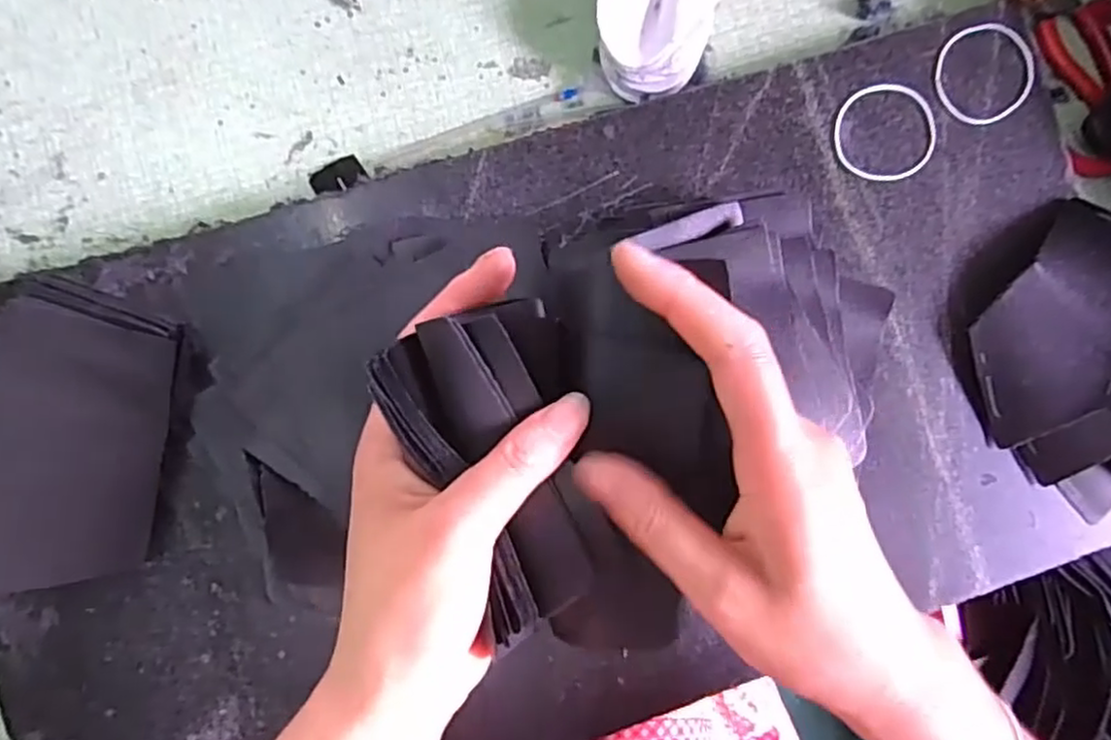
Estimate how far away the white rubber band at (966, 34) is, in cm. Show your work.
Opposite edges: (984, 22), (984, 126)
Physical size: about 5.6 cm
Apparent size = 126 - 22 = 104 px
Focal length: about 690 px
Distance from the camera = focal length * physical size / apparent size = 690 * 5.6 / 104 = 37.2 cm
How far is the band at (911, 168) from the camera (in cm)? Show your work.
Opposite edges: (830, 133), (938, 133)
Physical size: about 5.7 cm
Apparent size = 938 - 830 = 108 px
Distance from the camera = focal length * physical size / apparent size = 690 * 5.7 / 108 = 36.4 cm
